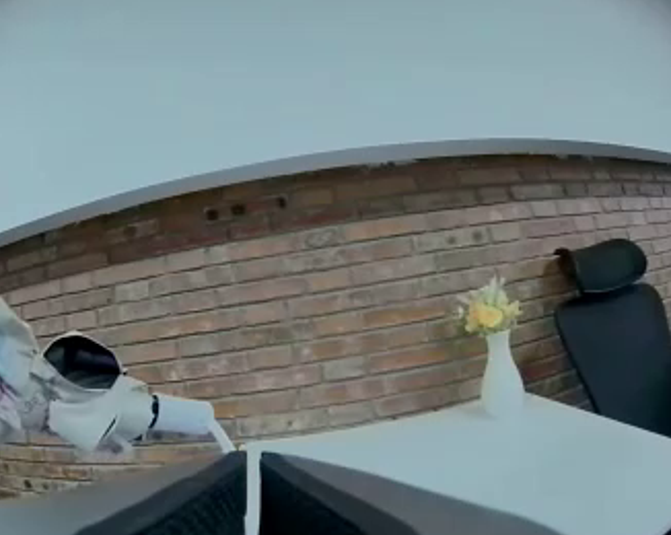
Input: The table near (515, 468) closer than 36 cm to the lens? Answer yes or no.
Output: No.
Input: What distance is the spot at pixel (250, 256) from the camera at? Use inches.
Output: Around 31.8 in.
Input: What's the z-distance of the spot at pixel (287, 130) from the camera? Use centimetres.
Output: Around 73.4 cm.
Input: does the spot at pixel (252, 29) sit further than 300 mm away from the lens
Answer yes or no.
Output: Yes.
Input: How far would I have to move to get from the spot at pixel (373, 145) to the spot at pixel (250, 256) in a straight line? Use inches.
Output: Around 16.6 in.
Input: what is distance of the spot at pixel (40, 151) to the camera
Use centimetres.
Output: Around 61.5 cm.
